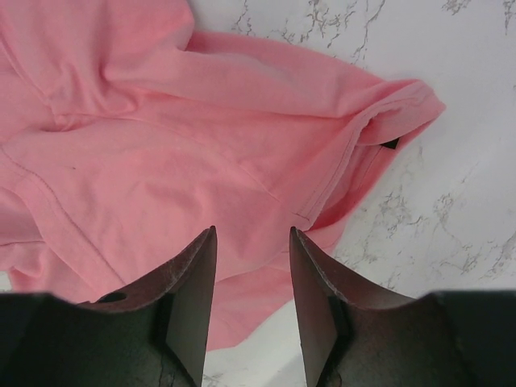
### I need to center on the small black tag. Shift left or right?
Right

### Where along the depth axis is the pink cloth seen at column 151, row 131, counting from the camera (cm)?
Approximately 22.8 cm

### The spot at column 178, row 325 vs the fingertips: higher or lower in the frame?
Lower

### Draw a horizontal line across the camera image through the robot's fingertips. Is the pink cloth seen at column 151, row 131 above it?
Yes

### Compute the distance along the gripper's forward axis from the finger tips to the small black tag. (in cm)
Approximately 9.9 cm

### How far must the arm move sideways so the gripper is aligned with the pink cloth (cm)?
7.4 cm left

